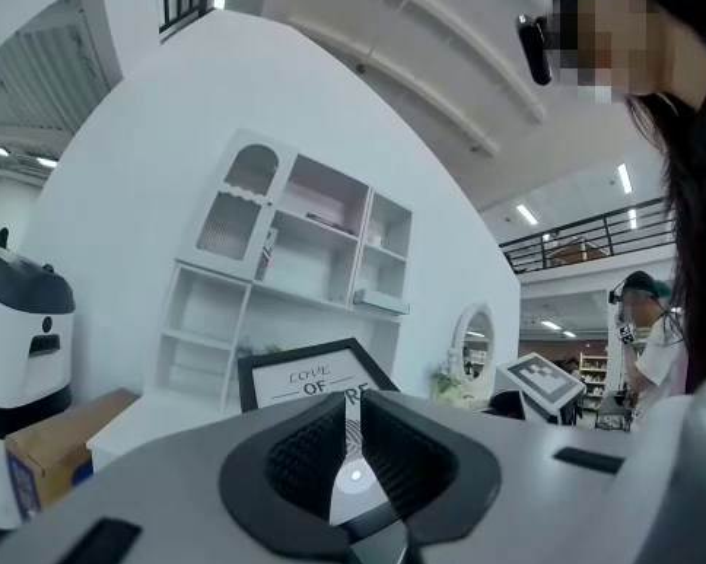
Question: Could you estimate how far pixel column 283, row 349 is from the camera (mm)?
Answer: about 1029 millimetres

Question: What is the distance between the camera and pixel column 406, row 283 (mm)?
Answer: about 1106 millimetres

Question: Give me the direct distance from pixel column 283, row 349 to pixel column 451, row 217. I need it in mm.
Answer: about 1653 millimetres

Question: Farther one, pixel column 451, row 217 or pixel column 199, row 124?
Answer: pixel column 451, row 217

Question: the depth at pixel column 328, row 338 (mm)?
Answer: about 1141 millimetres

